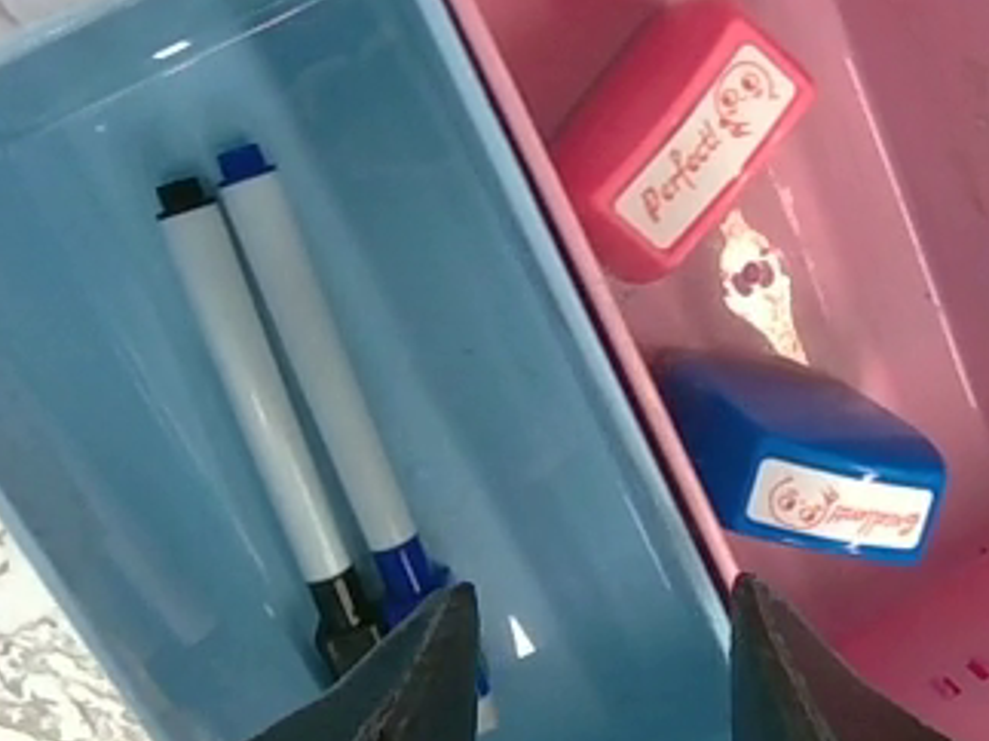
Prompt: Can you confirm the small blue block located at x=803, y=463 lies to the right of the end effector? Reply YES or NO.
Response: YES

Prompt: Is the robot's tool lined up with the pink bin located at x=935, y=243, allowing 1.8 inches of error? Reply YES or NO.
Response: NO

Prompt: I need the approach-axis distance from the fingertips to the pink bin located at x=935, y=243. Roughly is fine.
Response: 9 centimetres in the pointing direction.

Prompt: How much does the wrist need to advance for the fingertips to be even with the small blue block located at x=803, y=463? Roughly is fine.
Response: The small blue block located at x=803, y=463 is 3 centimetres ahead.

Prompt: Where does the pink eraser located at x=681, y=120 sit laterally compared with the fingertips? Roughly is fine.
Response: Approximately 1 centimetre right.

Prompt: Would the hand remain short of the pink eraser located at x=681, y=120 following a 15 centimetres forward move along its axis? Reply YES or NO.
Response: NO

